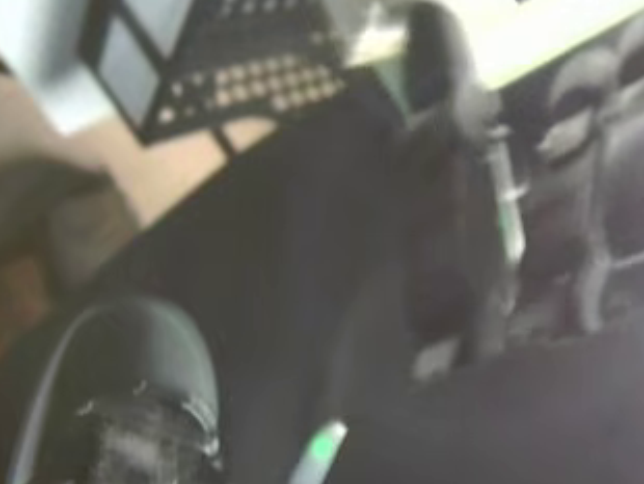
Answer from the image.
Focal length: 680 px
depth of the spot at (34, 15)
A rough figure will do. 47 centimeters from the camera.
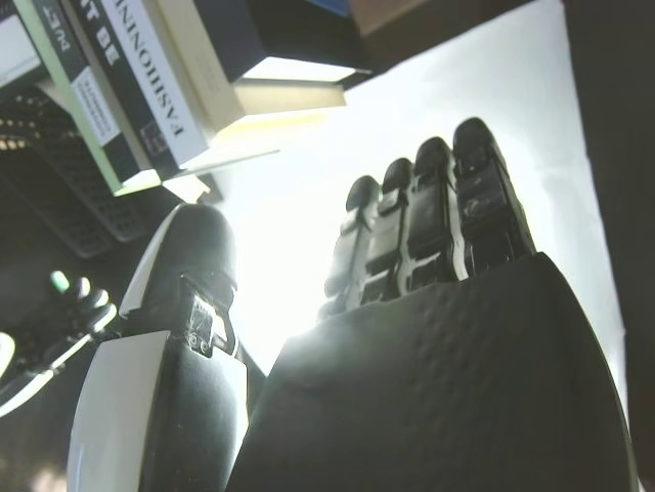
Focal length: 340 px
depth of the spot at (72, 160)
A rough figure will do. 52 centimeters from the camera.
